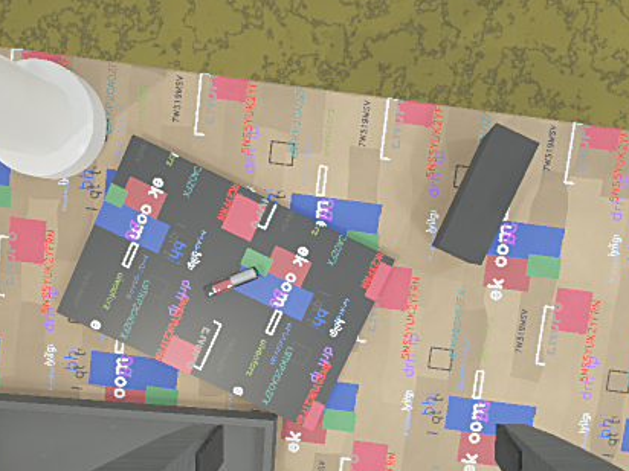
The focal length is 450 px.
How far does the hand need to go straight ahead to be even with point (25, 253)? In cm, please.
26.3
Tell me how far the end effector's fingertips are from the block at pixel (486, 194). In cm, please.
24.4
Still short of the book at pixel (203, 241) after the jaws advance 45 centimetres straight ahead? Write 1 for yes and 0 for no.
0
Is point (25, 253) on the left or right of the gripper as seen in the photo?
left
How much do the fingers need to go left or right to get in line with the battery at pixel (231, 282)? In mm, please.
left: 104
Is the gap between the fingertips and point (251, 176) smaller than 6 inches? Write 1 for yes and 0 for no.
0
